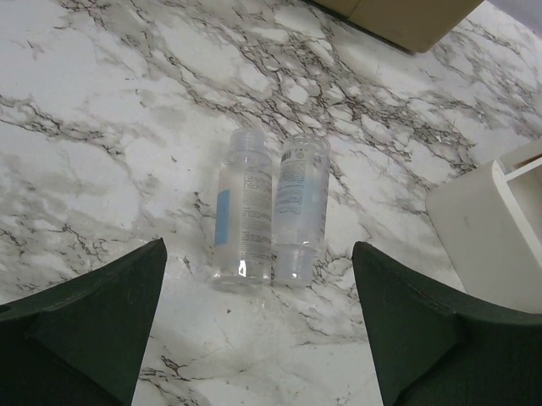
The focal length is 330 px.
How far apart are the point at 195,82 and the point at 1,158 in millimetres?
156

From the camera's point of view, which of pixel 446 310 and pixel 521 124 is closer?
pixel 446 310

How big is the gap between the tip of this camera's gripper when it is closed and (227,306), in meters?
0.112

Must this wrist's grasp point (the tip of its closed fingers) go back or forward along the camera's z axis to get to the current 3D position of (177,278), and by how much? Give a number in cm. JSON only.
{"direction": "forward", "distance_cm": 8.9}

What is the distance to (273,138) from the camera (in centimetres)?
30.1

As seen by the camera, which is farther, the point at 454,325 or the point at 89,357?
the point at 89,357

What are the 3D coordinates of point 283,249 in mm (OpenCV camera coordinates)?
(7, 30, 239)

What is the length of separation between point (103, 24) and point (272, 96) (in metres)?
0.158

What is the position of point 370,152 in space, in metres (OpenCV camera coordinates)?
(0.097, -0.055, 0.333)

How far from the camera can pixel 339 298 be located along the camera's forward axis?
0.897 ft

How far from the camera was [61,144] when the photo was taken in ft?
0.791

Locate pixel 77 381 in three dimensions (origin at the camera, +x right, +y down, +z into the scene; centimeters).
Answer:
(-4.9, 4.4, 8.2)

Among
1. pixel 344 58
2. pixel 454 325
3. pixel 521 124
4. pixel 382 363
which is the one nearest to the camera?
pixel 454 325

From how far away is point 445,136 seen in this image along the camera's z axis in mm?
377

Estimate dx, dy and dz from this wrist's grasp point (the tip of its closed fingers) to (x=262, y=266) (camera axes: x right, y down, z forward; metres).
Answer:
(-0.001, 0.021, 0.074)

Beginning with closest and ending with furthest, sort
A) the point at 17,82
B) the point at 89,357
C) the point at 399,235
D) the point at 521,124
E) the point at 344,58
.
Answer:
1. the point at 89,357
2. the point at 17,82
3. the point at 399,235
4. the point at 344,58
5. the point at 521,124

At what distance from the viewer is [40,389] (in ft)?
0.231

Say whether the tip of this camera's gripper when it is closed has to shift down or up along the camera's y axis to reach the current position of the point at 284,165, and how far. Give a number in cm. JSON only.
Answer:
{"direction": "up", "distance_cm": 5.2}

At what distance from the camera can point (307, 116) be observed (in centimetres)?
32.2

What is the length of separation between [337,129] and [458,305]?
27.1 cm

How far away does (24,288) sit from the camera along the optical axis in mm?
207

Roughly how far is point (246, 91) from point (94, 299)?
0.257 m

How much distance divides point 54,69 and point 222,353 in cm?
25.1

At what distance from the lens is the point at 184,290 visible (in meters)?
0.237

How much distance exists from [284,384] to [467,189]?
22.3 centimetres

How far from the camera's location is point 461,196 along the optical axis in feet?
0.973

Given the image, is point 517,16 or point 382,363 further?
point 517,16
